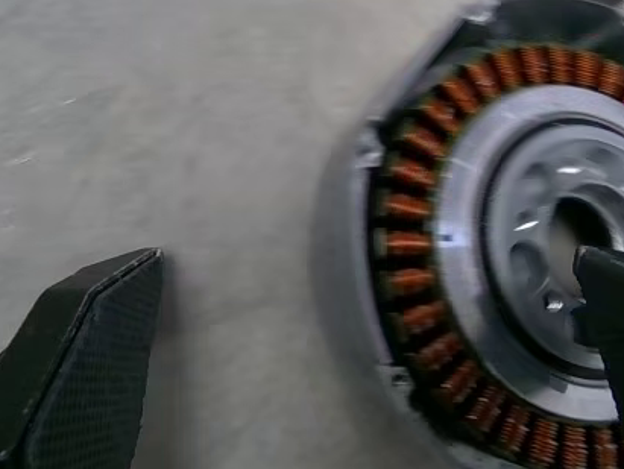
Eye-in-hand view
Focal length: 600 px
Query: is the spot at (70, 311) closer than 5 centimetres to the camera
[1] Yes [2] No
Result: [2] No
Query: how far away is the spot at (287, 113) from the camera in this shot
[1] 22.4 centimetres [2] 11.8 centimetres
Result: [2] 11.8 centimetres
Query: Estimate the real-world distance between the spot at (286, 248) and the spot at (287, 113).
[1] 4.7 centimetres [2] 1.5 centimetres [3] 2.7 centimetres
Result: [3] 2.7 centimetres
